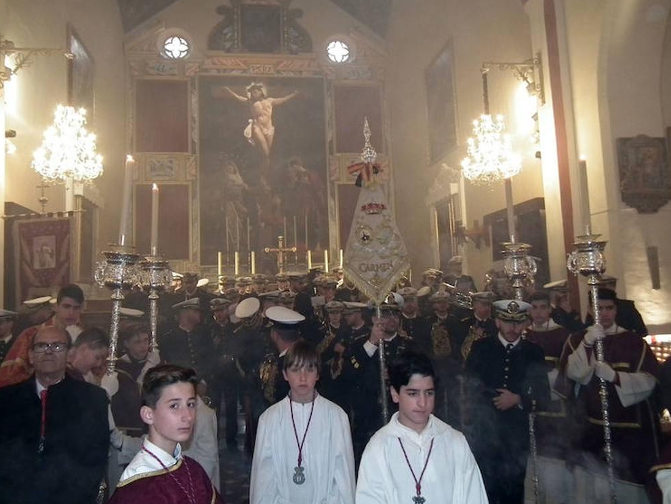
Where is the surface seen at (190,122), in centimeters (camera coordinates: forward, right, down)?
(1722, -417, -372)

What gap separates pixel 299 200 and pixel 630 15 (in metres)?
10.8

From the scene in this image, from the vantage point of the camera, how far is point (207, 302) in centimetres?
846

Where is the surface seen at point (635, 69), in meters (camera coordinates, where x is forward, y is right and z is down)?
(7.70, 3.80, -2.31)

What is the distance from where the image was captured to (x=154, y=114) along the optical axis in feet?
56.3

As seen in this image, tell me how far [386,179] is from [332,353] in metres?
12.6

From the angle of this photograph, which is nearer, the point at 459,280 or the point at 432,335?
the point at 432,335

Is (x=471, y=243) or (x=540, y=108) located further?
(x=471, y=243)

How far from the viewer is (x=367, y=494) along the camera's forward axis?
8.86ft

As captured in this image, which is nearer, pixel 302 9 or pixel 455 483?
pixel 455 483

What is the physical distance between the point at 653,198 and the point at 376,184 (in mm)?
4458

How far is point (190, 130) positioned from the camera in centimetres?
1718

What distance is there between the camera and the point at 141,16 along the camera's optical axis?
17.3m

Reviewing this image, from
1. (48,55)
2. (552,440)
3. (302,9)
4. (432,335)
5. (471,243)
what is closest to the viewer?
(552,440)

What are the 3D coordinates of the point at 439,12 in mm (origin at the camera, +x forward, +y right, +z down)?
(14082, 2434, -5602)

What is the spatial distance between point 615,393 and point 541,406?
504mm

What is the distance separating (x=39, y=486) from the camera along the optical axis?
2978mm

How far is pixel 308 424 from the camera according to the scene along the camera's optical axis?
3449 mm

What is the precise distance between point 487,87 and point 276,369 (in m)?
8.16

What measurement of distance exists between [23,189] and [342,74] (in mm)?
11005

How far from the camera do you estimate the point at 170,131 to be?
17155mm

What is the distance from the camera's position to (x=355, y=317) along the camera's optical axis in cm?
563

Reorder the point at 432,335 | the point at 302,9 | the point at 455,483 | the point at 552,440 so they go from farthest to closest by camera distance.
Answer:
the point at 302,9 → the point at 432,335 → the point at 552,440 → the point at 455,483
